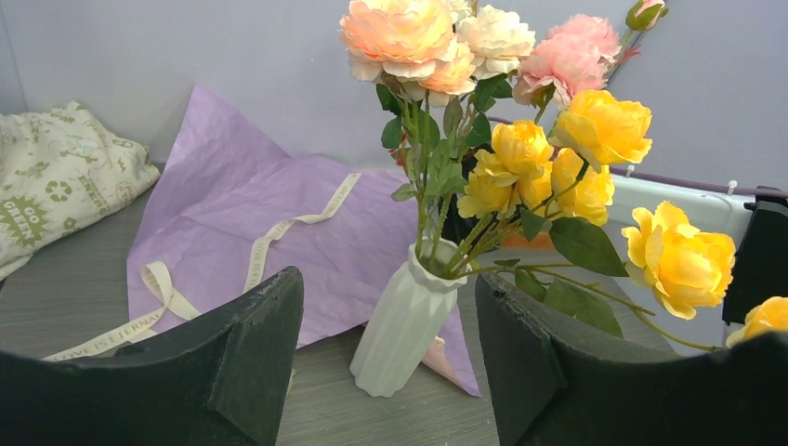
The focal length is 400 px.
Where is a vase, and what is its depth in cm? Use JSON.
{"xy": [417, 302], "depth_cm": 42.4}
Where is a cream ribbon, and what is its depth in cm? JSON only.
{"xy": [165, 290], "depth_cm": 53.8}
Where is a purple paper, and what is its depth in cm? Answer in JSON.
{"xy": [233, 186], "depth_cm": 74.5}
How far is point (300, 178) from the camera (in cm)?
82.3
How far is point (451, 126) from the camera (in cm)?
35.3
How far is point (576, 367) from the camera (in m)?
0.065
